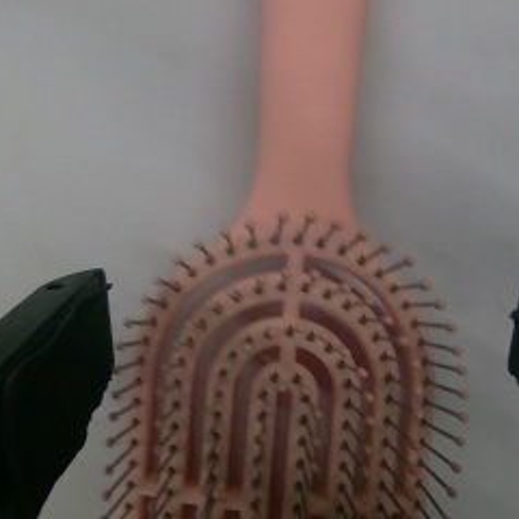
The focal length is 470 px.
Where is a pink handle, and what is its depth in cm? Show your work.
Position in the image: (312, 29)
Opposite edges: (260, 107), (353, 113)
Span in the image = sqrt((353 - 260)^2 + (113 - 107)^2) = 93 px
Physical span: about 2.0 cm
Depth = focal length * physical span / span in the image = 470 * 2.0 / 93 = 10.1 cm
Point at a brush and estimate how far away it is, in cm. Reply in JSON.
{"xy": [288, 416], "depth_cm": 10.2}
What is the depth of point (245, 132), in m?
0.120
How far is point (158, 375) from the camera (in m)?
0.105
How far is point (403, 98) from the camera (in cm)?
12.2
